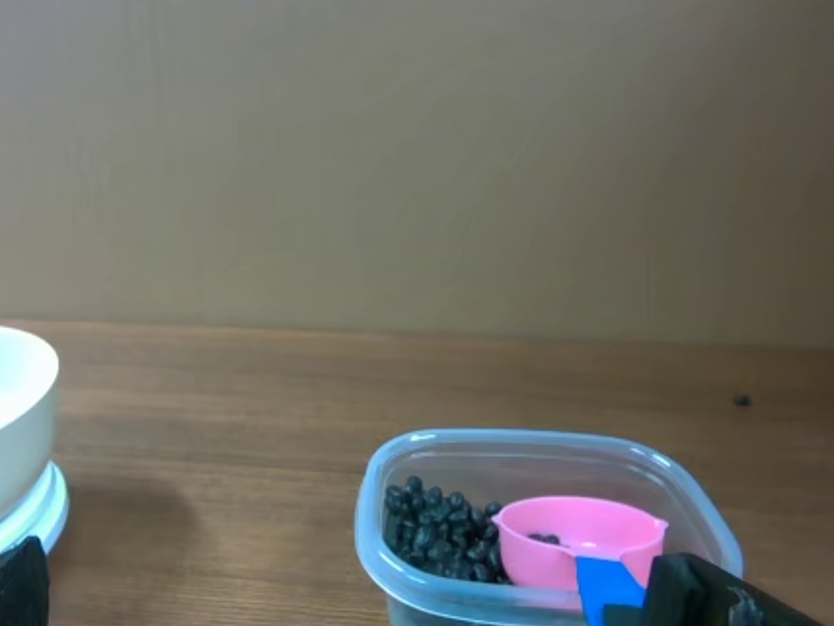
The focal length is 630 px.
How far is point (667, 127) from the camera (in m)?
0.545
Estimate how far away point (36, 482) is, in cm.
33.7
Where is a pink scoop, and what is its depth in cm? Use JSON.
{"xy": [606, 529], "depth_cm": 31.5}
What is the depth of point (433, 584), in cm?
24.3
